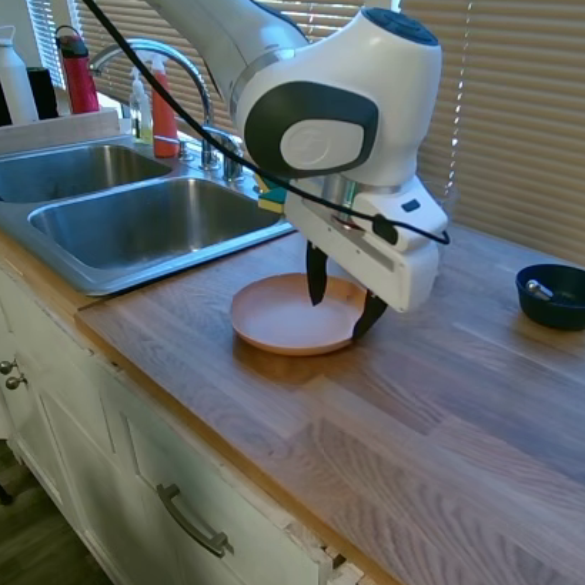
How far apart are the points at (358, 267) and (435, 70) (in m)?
0.208
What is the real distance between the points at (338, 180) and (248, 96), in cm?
12.1
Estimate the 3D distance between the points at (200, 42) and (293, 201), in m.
0.196
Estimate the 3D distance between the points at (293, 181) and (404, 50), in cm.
21.7
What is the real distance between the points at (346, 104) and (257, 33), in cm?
11.4
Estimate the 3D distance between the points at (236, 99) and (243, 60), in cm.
3.4
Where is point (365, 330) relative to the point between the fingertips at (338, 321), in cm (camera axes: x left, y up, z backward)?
-2.9, -0.9, 5.3
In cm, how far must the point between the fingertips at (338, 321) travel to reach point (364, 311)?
7.1
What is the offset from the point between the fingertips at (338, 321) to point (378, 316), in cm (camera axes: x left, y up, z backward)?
-4.3, 0.7, 6.6
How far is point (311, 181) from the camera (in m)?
0.594
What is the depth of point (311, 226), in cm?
62.3
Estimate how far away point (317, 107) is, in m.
0.421
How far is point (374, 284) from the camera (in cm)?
58.3
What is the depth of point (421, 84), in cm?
45.1
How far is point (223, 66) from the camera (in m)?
0.487
